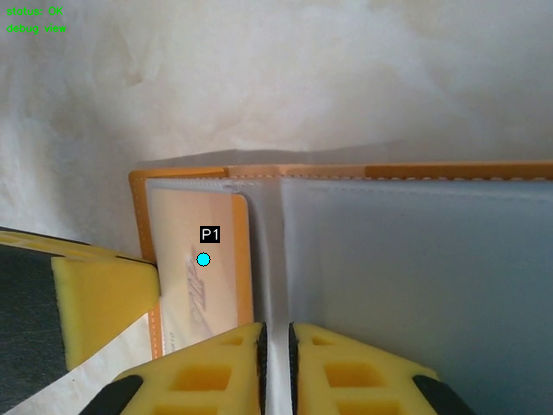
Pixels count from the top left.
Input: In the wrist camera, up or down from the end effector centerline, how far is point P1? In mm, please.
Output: Up by 12 millimetres.
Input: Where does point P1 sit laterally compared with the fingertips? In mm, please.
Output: Left by 24 millimetres.
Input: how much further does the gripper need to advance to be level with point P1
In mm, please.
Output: 22 millimetres.
